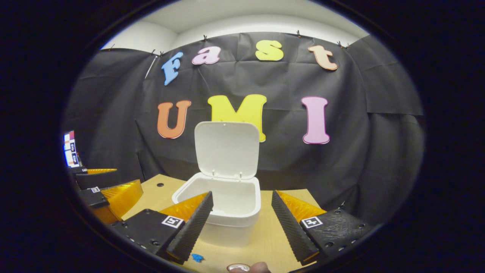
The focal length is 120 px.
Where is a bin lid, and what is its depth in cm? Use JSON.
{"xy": [226, 138], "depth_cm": 33.9}
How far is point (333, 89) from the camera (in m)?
0.508
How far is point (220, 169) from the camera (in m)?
0.367
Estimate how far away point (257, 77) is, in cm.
64.4
